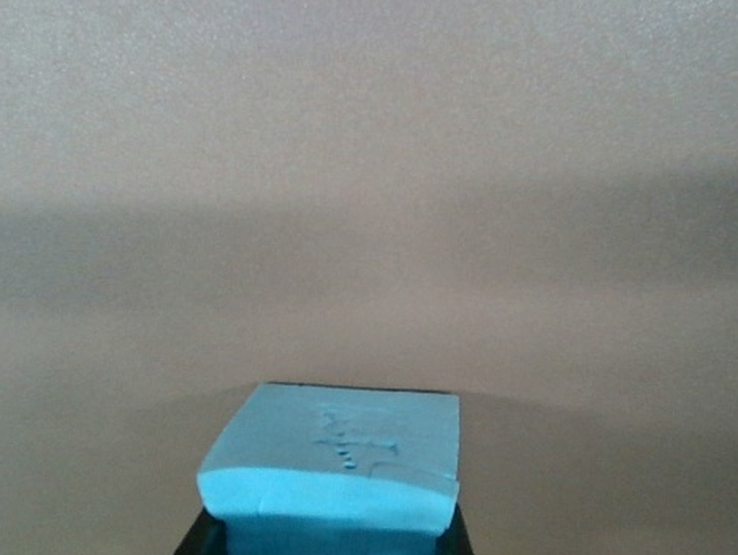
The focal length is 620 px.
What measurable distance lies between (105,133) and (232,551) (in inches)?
4.66

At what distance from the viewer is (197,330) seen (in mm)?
189

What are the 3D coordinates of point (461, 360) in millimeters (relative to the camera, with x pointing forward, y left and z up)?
(185, -28, -25)

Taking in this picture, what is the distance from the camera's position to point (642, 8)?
0.158 meters

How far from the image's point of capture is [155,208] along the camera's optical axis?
180mm

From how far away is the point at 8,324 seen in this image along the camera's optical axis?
194 millimetres

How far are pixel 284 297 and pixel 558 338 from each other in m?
0.082

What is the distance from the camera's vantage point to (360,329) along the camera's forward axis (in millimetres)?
185

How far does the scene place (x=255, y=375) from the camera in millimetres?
192

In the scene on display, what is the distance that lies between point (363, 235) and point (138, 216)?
6.6cm

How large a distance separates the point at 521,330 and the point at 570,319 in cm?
1.4

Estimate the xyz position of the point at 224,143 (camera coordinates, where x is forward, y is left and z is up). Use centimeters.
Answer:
(17.4, 4.0, 3.7)

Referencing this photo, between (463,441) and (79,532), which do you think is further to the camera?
(79,532)

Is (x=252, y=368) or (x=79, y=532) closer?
(x=252, y=368)

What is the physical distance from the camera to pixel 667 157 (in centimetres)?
16.6

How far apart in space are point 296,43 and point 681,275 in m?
0.124

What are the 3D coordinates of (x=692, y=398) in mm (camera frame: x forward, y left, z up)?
(182, -98, -37)

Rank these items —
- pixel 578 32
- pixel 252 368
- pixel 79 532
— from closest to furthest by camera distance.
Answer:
1. pixel 578 32
2. pixel 252 368
3. pixel 79 532

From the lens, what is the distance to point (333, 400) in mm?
173

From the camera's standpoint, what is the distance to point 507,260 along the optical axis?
0.578 feet

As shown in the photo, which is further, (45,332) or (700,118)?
(45,332)

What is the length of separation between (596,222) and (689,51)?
4.8 cm

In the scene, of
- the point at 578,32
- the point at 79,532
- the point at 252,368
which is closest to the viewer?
the point at 578,32
